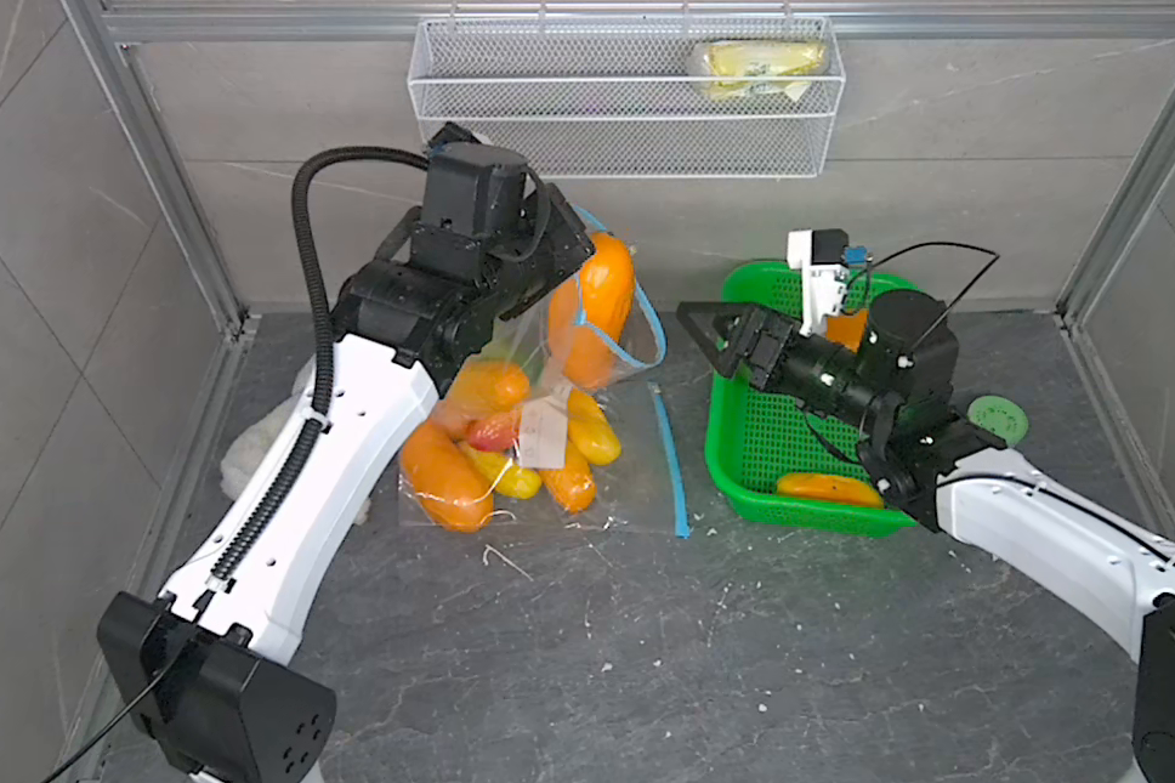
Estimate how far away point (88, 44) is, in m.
0.93
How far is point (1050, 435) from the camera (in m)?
1.10
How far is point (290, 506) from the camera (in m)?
0.47
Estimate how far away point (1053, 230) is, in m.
1.18
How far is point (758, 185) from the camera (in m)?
1.10
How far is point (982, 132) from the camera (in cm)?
105.8
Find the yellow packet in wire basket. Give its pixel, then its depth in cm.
(720, 57), 87.3 cm
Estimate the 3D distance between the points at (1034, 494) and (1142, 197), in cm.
70.1
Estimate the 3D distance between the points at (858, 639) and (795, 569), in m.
0.10
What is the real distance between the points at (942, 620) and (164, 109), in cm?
104.9
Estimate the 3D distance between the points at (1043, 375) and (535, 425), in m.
0.68
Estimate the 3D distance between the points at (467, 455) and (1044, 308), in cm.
85.0
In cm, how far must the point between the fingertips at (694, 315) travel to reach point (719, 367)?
9.2
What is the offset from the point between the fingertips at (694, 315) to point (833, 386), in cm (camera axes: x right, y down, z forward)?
10.4, 6.5, -8.5
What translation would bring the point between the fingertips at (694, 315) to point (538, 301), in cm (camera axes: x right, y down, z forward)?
-13.4, -0.3, -10.2
